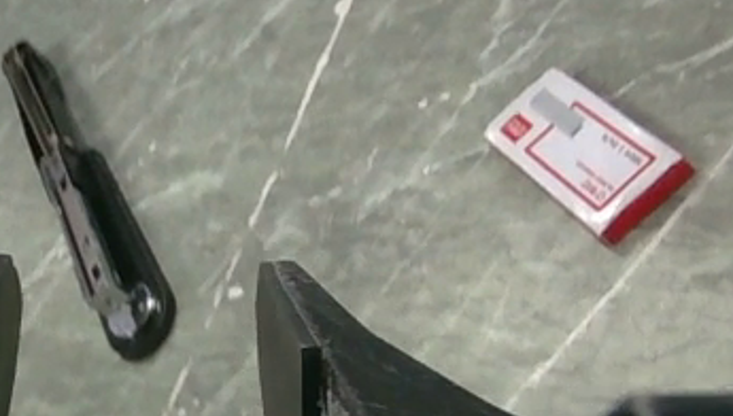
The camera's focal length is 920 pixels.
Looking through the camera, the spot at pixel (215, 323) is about 430 mm away.
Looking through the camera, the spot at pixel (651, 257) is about 339 mm away.
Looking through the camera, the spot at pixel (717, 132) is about 348 mm away.
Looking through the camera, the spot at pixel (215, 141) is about 491 mm away.
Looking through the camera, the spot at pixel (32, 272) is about 525 mm away.
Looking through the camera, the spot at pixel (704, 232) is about 335 mm away.
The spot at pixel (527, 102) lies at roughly 381 mm from the camera.
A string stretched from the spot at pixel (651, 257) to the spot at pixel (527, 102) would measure 78 mm.
